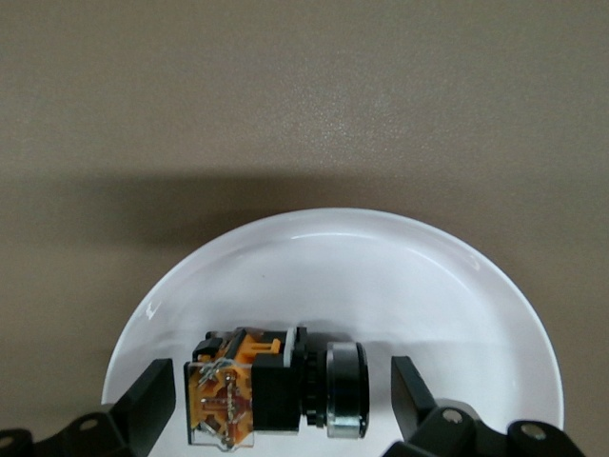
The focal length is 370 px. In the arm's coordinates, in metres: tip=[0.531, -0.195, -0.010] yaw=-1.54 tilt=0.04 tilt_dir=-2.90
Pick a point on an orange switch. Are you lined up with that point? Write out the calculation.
Orange switch: pixel (276, 386)
Going straight down, the gripper lands at: (282, 364)
Error right in the image ≈ -0.001 m
Error up in the image ≈ 0.008 m, after correcting for the viewing angle (in raw pixels, the point is below the landing spot)
Image right, in the arm's axes = (cos(yaw), sin(yaw)) = (cos(-1.54), sin(-1.54)) = (0.031, -1.000)
Image up, in the arm's axes = (-sin(yaw), cos(yaw)) = (1.000, 0.031)
Move = error right × image right + error up × image up = -0.001 × (0.031, -1.000) + 0.008 × (1.000, 0.031) = (0.008, 0.001) m
New position = tip + move = (0.531, -0.195) + (0.008, 0.001) = (0.539, -0.194) m
Distance to move = √(0.008² + 0.001²) = 0.008 m
Lined up (within 0.02 m)? 0.008 < 0.02, so yes
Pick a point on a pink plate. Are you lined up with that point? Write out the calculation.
Pink plate: pixel (380, 248)
Going straight down, the gripper lands at: (282, 364)
Error right in the image ≈ 0.041 m
Error up in the image ≈ 0.054 m
Image right, in the arm's axes = (cos(yaw), sin(yaw)) = (cos(-1.54), sin(-1.54)) = (0.031, -1.000)
Image up, in the arm's axes = (-sin(yaw), cos(yaw)) = (1.000, 0.031)
Move = error right × image right + error up × image up = 0.041 × (0.031, -1.000) + 0.054 × (1.000, 0.031) = (0.055, -0.039) m
New position = tip + move = (0.531, -0.195) + (0.055, -0.039) = (0.586, -0.234) m
Distance to move = √(0.055² + (-0.039)²) = 0.067 m
Lined up (within 0.02 m)? 0.067 ≥ 0.02, so no
